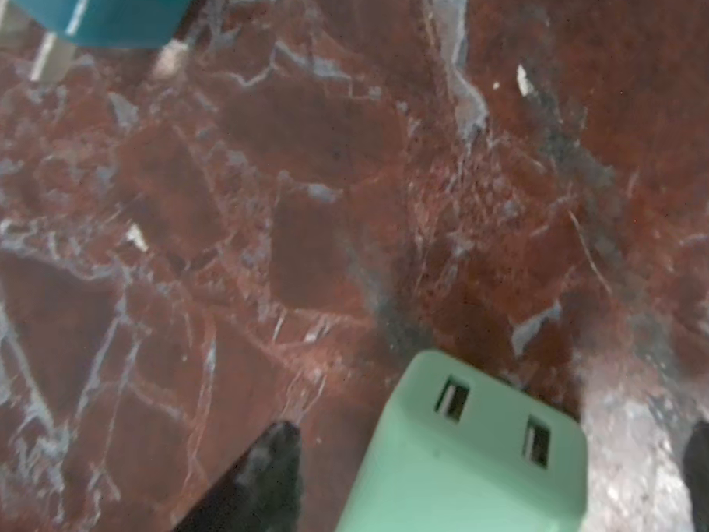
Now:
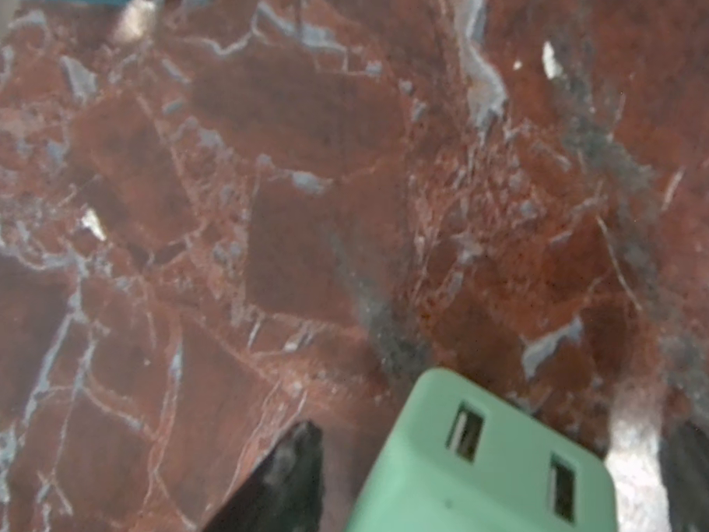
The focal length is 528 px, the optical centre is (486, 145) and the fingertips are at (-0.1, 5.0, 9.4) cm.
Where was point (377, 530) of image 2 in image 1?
[378, 481]
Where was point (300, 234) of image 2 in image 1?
[316, 238]
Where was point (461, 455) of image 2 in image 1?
[448, 417]
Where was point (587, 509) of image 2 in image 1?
[558, 458]
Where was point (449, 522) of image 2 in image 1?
[437, 468]
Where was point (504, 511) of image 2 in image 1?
[485, 459]
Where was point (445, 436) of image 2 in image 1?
[434, 403]
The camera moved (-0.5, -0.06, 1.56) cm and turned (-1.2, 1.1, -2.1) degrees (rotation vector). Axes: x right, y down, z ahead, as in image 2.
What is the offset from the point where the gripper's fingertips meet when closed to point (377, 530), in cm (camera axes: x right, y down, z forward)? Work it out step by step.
Match in image 1: (378, 481)
Lens distortion: small
With the camera's turn undone = (378, 481) rotated by (1.2, -1.1, 2.1) degrees = (357, 463)
Disparity in y = 463 - 530 = -67 px
Pixels from centre = 463 - 145 = 318 px
Depth = (focal length * move down - pixels from centre * move ahead) / disparity = (528 * (-0.06) - 318 * 1.56) / (-67) = (-31.68 - 496.08) / (-67) = -527.76 / (-67) = 7.9 cm
Right of the camera ~ -1.6 cm
Down from the camera ~ 5.4 cm
Offset = (right, down, depth) - fingertips = (-1.6, 5.4, 7.9) - (-0.1, 5.0, 9.4) = (-1.5, 0.4, -1.5) cm
Is that point where the fingertips would close? yes
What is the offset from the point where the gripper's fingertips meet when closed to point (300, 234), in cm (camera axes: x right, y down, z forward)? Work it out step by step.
Match in image 1: (316, 238)
Lens distortion: small, but non-square pixels can throw off triangulation
Estimated depth ~ 10.4 cm
Right of the camera ~ -3.7 cm
Down from the camera ~ 1.6 cm
Offset = (right, down, depth) - fingertips = (-3.7, 1.6, 10.4) - (-0.1, 5.0, 9.4) = (-3.6, -3.4, 1.0) cm
Is that point where the fingertips would close? no
